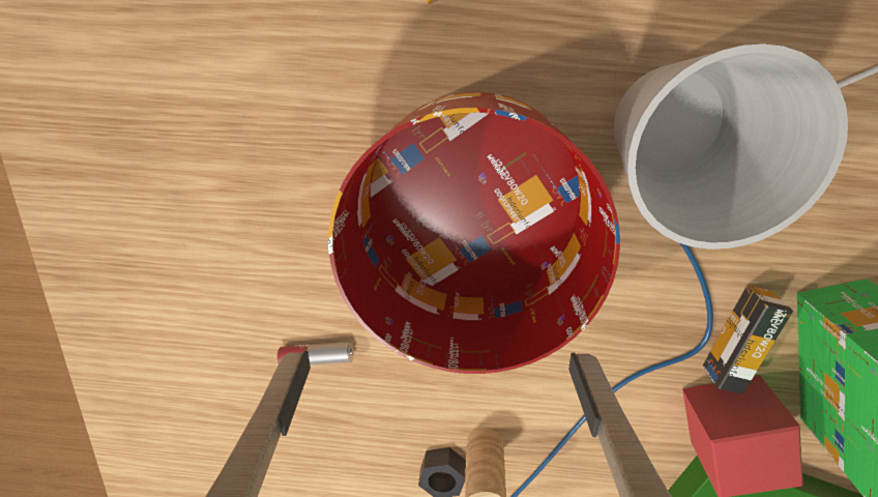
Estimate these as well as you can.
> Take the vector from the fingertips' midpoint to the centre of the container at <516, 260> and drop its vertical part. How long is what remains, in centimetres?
2.6
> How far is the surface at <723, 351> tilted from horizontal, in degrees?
90
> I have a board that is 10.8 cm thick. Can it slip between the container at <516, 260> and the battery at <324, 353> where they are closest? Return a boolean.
False
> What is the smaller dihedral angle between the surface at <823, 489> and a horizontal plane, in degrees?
90
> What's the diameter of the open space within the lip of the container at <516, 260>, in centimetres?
12.8
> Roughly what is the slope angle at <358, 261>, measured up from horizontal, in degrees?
88
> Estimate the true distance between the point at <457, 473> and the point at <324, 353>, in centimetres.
13.3
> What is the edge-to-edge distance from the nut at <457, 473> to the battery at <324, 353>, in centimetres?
9.9
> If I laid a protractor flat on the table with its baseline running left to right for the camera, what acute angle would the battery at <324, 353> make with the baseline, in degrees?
8
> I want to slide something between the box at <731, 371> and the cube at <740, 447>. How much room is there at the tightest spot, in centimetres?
0.8
